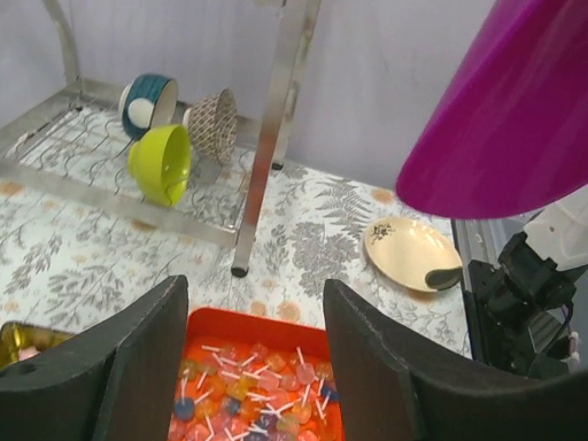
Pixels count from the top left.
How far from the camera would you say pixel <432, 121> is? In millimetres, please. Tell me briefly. From where the picture was taken, pixel <432, 121> is about 145mm away.
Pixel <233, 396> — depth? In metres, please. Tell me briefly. From the lens, pixel <233, 396> is about 0.46m away.
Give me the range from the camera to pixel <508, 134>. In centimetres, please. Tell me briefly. Measured from the camera, pixel <508, 134> is 14cm away.
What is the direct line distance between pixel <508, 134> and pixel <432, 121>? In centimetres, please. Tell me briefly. Taking depth into account, pixel <508, 134> and pixel <432, 121> are 2cm apart.
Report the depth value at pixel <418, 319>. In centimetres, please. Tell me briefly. From the viewpoint of this photo, pixel <418, 319> is 61cm away.
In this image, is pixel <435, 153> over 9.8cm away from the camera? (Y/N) Y
